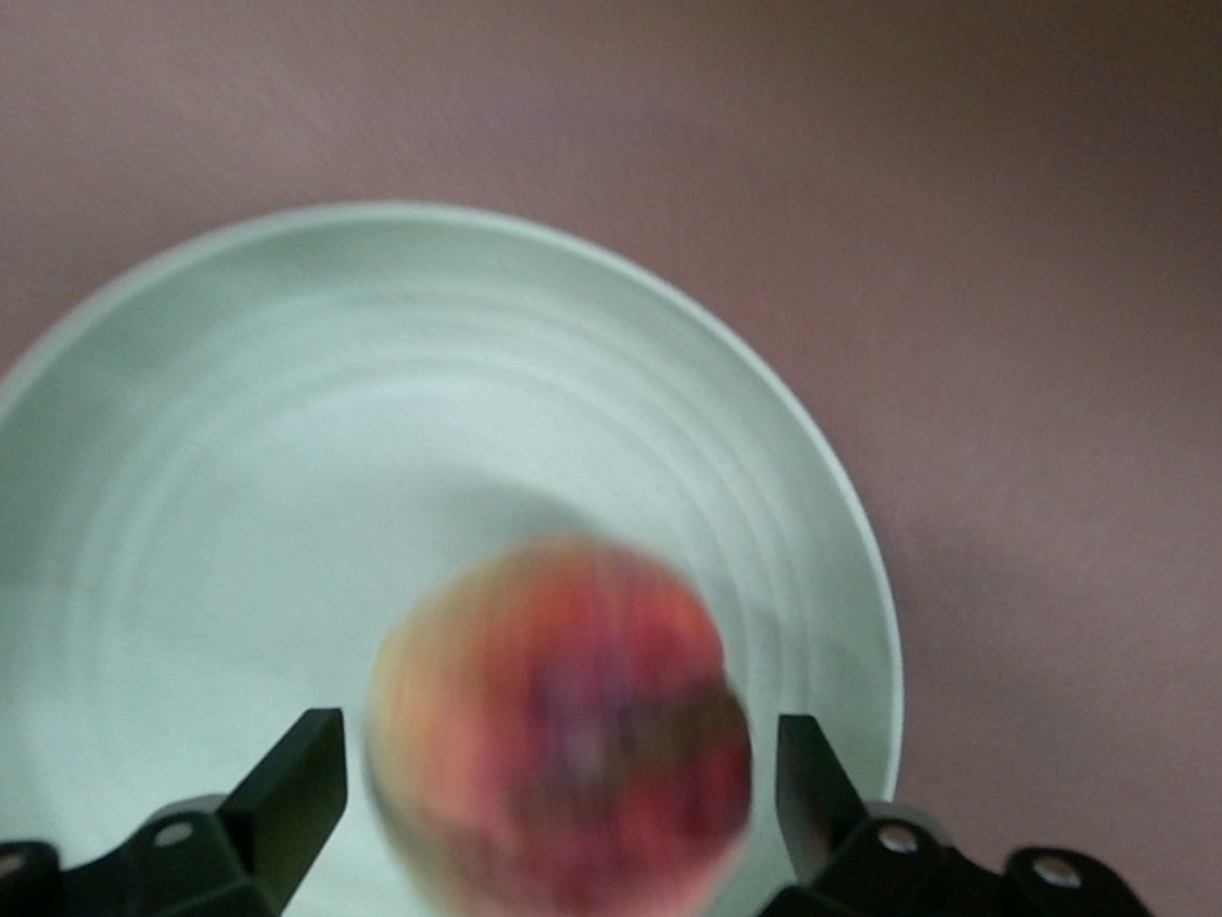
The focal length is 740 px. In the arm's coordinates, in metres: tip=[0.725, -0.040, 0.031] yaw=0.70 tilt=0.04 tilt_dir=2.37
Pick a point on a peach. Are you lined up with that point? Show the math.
Peach: pixel (558, 740)
Where the gripper would land: (567, 730)
Offset right in the picture ≈ 0.001 m
Offset up in the picture ≈ 0.010 m
Picture right, in the arm's axes = (cos(yaw), sin(yaw)) = (cos(0.70), sin(0.70)) = (0.765, 0.644)
Picture up, in the arm's axes = (-sin(yaw), cos(yaw)) = (-0.644, 0.765)
Move = offset right × picture right + offset up × picture up = 0.001 × (0.765, 0.644) + 0.010 × (-0.644, 0.765) = (-0.006, 0.008) m
Target = tip + move = (0.725, -0.040) + (-0.006, 0.008) = (0.719, -0.032) m
Length of the move = √((-0.006)² + 0.008²) = 0.010 m
Lined up (within 0.02 m)? 0.010 < 0.02, so yes
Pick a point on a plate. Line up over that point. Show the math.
Plate: pixel (325, 405)
Where the gripper would land: (567, 730)
Offset right in the picture ≈ -0.059 m
Offset up in the picture ≈ 0.072 m
Picture right, in the arm's axes = (cos(yaw), sin(yaw)) = (cos(0.70), sin(0.70)) = (0.765, 0.644)
Picture up, in the arm's axes = (-sin(yaw), cos(yaw)) = (-0.644, 0.765)
Move = offset right × picture right + offset up × picture up = -0.059 × (0.765, 0.644) + 0.072 × (-0.644, 0.765) = (-0.092, 0.017) m
Target = tip + move = (0.725, -0.040) + (-0.092, 0.017) = (0.633, -0.023) m
Length of the move = √((-0.092)² + 0.017²) = 0.094 m
Lined up before the move (within 0.02 m)? 0.094 ≥ 0.02, so no
